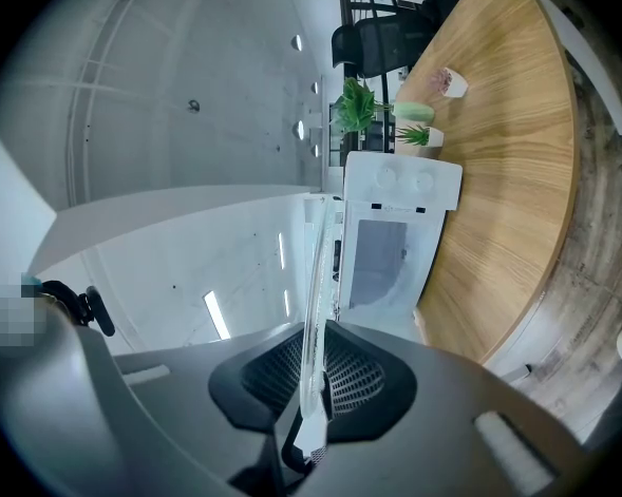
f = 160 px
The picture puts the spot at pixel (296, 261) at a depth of 5.8 m.
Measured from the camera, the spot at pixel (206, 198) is 1.3 m away.
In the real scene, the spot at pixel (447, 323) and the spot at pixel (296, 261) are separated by 5.6 m, point to point.
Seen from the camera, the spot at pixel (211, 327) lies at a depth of 2.6 m.
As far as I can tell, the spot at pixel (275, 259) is 4.9 m from the camera.
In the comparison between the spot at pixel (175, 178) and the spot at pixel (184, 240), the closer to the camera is the spot at pixel (175, 178).
